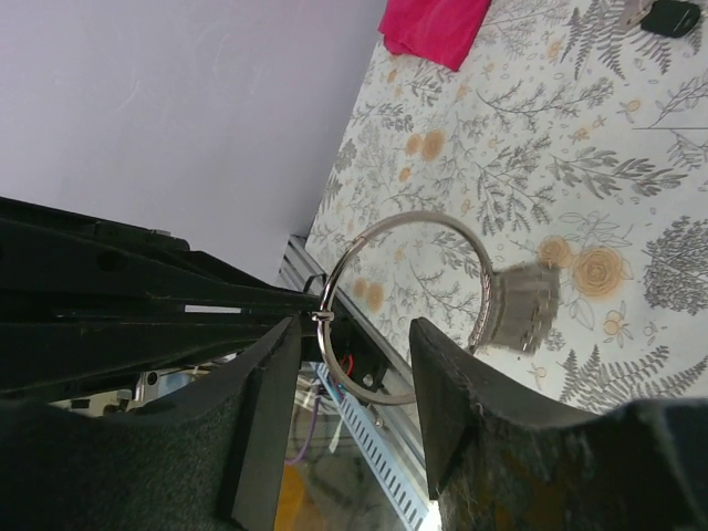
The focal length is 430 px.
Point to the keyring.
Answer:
[409, 216]

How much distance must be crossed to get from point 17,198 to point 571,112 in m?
0.731

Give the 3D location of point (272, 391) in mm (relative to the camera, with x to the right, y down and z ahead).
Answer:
(-20, 28, 99)

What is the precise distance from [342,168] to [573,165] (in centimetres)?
41.4

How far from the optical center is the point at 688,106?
0.289 meters

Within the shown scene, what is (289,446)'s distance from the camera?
0.700m

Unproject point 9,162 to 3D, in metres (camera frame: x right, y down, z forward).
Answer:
(-0.494, -0.154, 0.607)

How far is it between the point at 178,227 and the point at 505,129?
556mm

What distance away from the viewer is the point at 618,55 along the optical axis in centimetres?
33.6

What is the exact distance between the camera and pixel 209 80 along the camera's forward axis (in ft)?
2.185

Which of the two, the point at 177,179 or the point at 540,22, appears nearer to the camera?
the point at 540,22

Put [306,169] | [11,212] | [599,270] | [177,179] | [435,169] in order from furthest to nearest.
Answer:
[306,169] → [177,179] → [435,169] → [599,270] → [11,212]

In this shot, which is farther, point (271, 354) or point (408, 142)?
point (408, 142)

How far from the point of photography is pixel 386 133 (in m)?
0.607

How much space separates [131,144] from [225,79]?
0.579 ft

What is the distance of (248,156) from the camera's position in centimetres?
73.9

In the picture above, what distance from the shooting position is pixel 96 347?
0.141 m

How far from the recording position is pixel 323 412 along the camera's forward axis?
0.624 m
